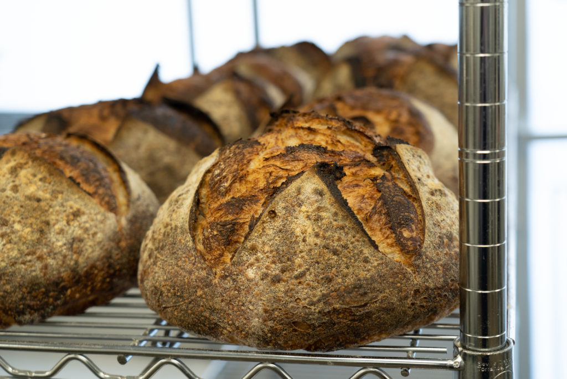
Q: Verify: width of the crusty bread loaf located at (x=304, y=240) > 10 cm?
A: yes
